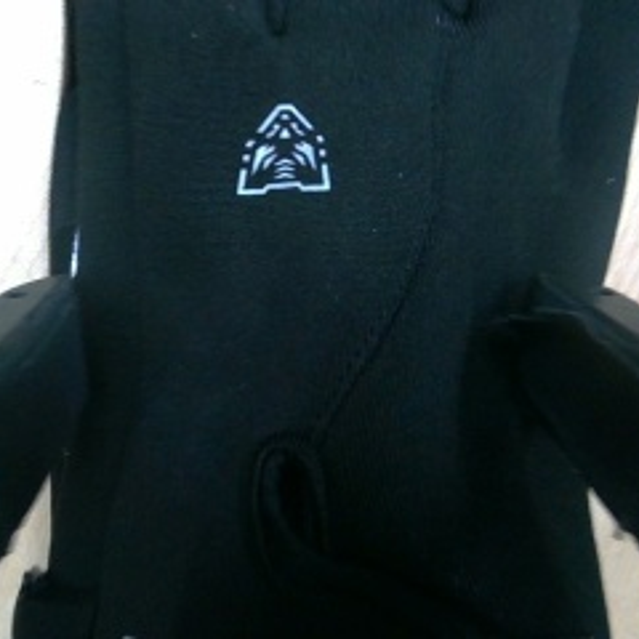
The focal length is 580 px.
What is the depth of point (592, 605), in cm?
10.0
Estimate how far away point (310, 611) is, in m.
0.092
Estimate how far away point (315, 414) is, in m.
0.092
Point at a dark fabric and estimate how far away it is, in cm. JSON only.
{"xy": [315, 488], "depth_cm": 9.2}
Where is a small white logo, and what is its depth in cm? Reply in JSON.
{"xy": [286, 166], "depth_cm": 8.9}
